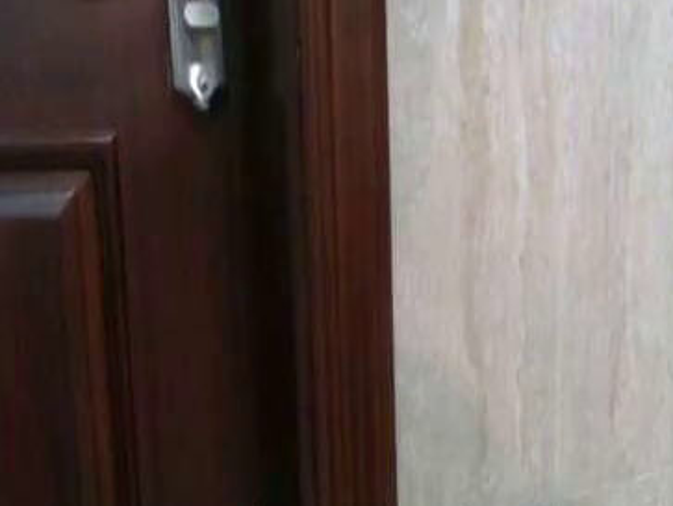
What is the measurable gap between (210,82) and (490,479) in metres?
0.357

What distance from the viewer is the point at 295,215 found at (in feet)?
1.541

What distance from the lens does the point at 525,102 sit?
0.527 meters

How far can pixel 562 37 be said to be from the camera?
53.7cm

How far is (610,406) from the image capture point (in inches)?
22.42

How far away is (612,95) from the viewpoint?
0.557 meters

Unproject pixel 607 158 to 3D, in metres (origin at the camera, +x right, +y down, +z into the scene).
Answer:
(0.253, -0.066, 0.557)

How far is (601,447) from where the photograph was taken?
567 mm

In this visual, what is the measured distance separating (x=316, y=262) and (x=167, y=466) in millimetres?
204

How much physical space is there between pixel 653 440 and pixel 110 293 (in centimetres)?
53.3

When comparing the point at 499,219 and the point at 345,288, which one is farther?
the point at 499,219

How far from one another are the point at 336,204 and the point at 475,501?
9.43 inches

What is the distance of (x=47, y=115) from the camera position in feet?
1.641

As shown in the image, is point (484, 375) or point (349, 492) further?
point (484, 375)

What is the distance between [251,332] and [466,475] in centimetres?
21.4

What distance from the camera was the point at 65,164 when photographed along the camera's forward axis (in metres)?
0.504

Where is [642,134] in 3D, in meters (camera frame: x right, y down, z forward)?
(0.293, -0.085, 0.569)

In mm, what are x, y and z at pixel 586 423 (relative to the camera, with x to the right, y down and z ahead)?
(242, 123, 560)

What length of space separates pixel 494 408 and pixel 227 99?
310 mm

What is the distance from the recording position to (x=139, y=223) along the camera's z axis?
20.55 inches
